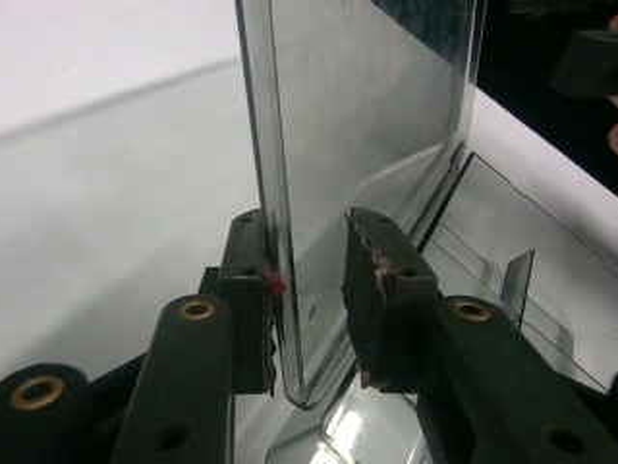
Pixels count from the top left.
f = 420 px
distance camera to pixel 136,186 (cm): 17
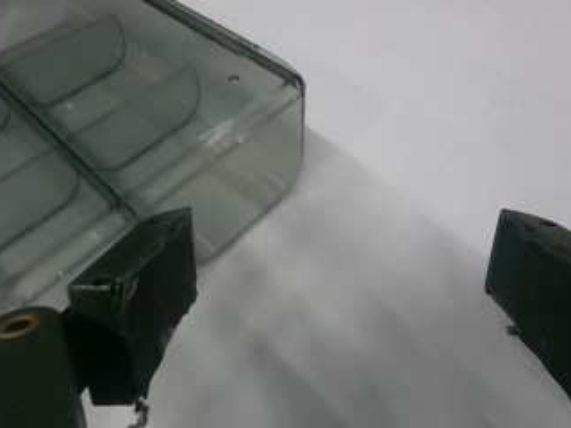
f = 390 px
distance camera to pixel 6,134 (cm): 18
